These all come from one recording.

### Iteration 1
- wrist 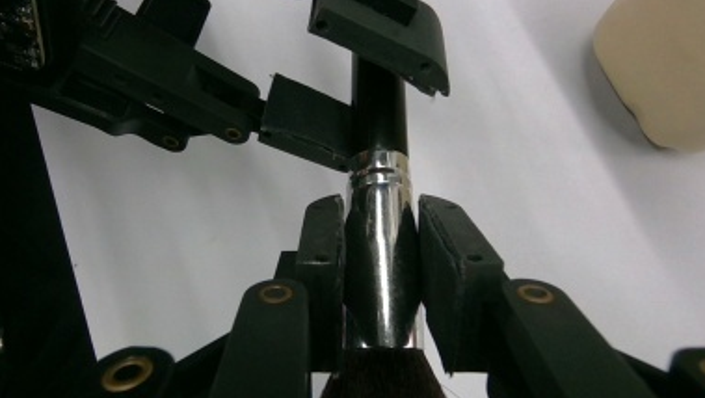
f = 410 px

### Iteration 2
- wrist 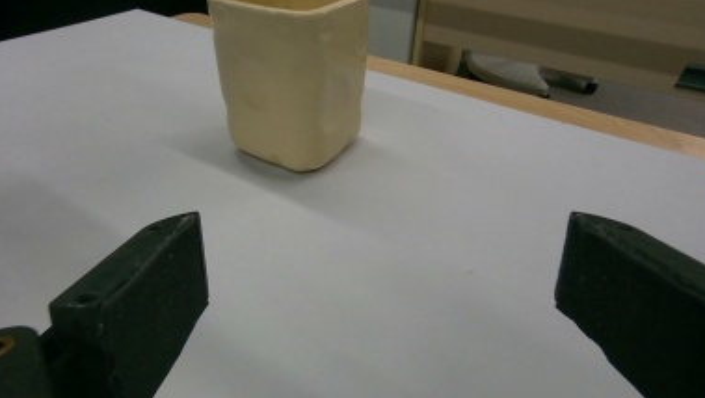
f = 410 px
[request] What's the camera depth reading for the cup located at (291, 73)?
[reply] 24 cm
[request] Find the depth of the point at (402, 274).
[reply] 22 cm
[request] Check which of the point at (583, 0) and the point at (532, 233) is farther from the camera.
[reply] the point at (583, 0)
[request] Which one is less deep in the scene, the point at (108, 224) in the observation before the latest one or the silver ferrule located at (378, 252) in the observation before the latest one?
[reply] the silver ferrule located at (378, 252) in the observation before the latest one
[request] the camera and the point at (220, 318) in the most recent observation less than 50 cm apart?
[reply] yes
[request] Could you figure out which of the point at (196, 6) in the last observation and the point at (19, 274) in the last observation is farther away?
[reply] the point at (196, 6) in the last observation
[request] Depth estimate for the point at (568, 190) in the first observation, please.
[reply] 21 cm
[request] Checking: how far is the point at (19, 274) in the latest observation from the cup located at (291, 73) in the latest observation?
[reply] 18 cm
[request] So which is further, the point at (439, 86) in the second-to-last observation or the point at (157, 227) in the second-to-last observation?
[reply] the point at (157, 227) in the second-to-last observation
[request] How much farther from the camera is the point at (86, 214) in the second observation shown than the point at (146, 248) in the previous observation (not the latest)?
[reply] 5 cm
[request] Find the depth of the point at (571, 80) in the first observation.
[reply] 22 cm
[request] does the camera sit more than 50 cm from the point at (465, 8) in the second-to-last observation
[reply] no
